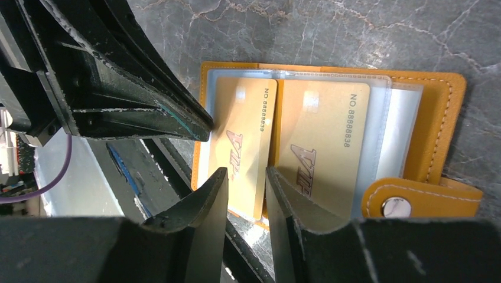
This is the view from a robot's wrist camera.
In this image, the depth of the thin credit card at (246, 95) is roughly 15.7 cm.
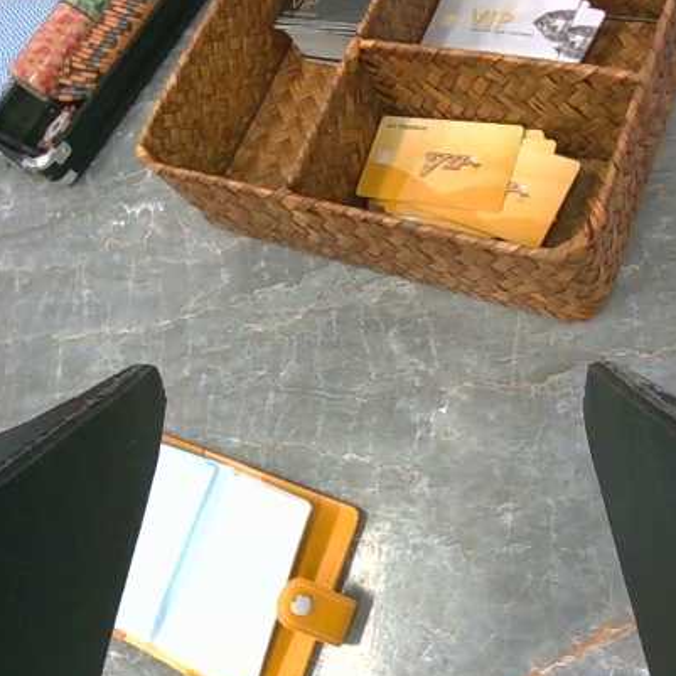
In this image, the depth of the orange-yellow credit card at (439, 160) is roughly 40.1 cm.
